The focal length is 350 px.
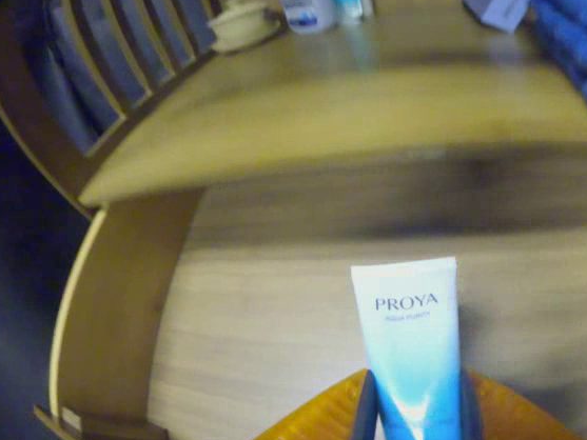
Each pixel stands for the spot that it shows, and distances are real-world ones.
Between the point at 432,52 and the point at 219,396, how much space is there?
0.344 meters

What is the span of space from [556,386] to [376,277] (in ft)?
0.517

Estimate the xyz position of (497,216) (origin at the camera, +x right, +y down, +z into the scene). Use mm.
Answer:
(163, -6, 244)

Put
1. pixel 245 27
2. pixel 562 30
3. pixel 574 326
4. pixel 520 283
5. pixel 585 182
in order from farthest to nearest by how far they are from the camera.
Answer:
pixel 245 27, pixel 585 182, pixel 520 283, pixel 574 326, pixel 562 30

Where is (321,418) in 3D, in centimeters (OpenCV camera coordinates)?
(0.3, 7.3, 9.5)

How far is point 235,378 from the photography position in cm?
23.8

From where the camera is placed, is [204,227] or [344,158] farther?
[204,227]

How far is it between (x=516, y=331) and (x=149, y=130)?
1.174 ft

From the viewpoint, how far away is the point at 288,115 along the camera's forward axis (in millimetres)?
212

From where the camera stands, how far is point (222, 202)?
0.373 metres

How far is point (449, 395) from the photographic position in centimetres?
10.3

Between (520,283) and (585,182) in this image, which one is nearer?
(520,283)

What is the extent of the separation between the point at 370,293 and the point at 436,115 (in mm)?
114

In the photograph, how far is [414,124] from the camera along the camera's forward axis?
0.537ft

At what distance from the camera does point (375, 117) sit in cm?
17.9

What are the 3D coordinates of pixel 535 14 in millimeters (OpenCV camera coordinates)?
(162, -198, 175)

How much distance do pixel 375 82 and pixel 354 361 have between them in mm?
215

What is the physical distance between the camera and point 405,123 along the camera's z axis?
0.167 m

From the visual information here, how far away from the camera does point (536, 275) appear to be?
19.9 centimetres

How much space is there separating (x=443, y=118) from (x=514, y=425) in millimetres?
163

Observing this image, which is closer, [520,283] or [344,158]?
[344,158]

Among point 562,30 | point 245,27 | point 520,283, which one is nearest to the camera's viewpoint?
point 562,30

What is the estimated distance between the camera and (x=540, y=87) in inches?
6.11
